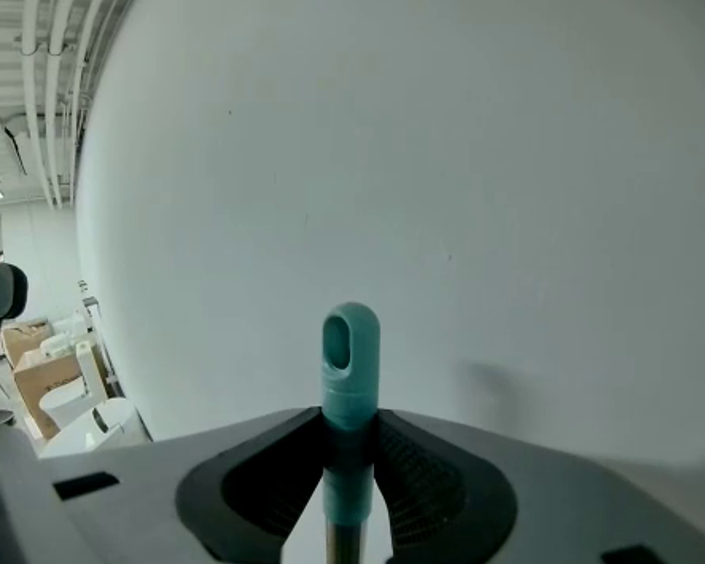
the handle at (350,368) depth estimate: 98mm
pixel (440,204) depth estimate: 104mm
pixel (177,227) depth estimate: 235mm
